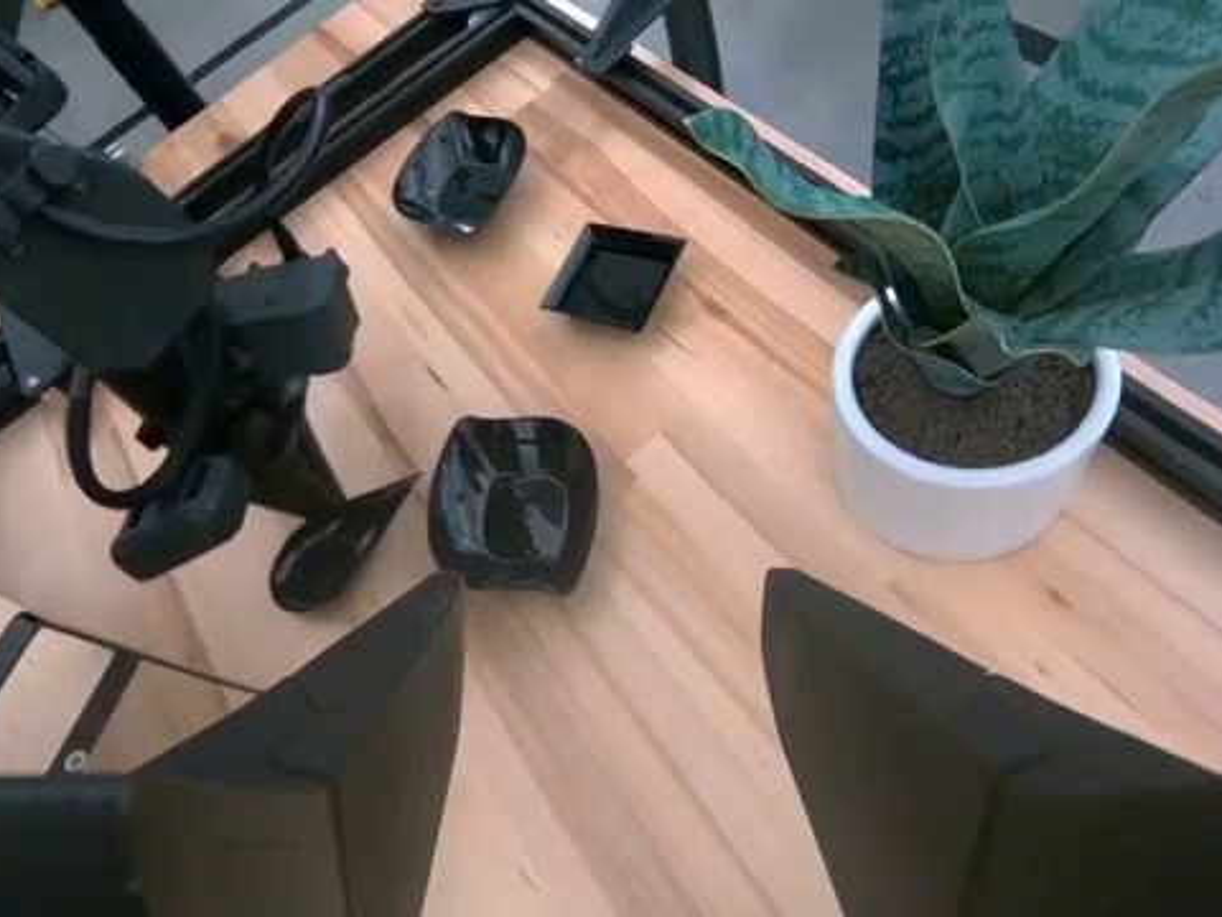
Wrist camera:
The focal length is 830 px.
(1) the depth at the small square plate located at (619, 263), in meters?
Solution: 0.459 meters
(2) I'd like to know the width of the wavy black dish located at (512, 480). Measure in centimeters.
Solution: 7.9 centimeters
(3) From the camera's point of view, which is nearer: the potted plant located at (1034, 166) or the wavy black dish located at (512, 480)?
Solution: the potted plant
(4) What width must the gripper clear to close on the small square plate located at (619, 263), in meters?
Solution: 0.056 meters
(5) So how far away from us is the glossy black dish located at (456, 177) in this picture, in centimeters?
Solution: 51.0 centimeters
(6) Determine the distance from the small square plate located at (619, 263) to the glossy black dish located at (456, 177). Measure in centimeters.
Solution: 12.7 centimeters
